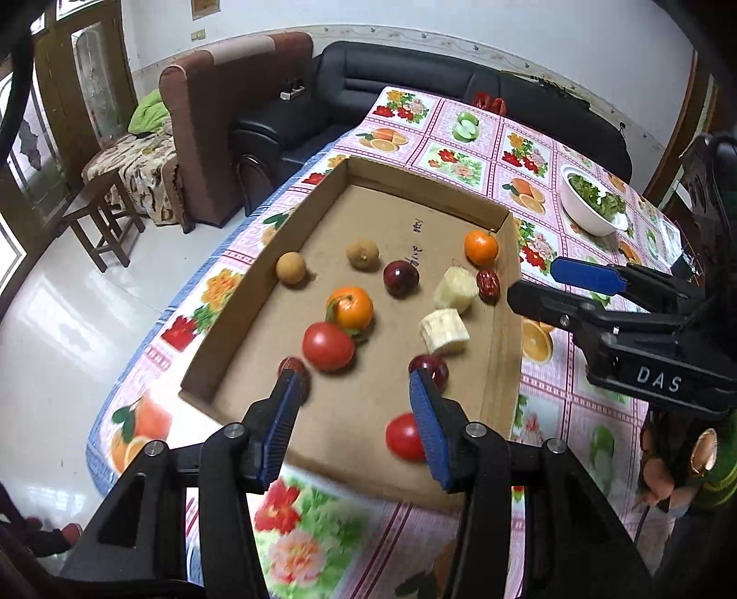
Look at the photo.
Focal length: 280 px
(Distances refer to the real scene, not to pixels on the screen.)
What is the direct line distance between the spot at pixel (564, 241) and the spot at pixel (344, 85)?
around 1428 mm

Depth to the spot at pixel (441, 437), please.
around 76 mm

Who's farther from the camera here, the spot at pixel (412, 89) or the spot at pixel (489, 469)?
the spot at pixel (412, 89)

